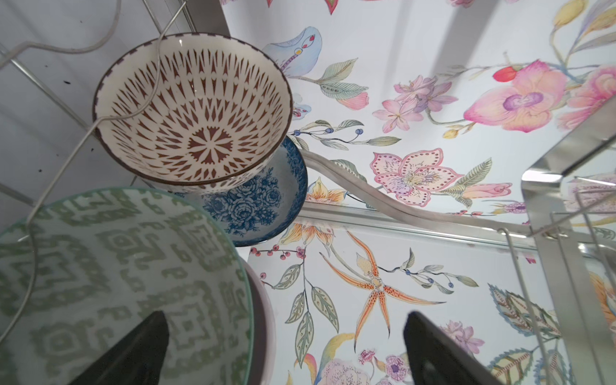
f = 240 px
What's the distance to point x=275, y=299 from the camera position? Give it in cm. 53.4 centimeters.
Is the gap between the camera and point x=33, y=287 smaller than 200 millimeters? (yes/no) Yes.
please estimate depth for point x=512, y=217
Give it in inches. 20.6 inches.
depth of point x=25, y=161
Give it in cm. 11.6 centimeters.
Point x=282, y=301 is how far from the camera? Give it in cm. 53.1 centimeters.
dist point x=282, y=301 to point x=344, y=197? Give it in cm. 25.4 centimeters.
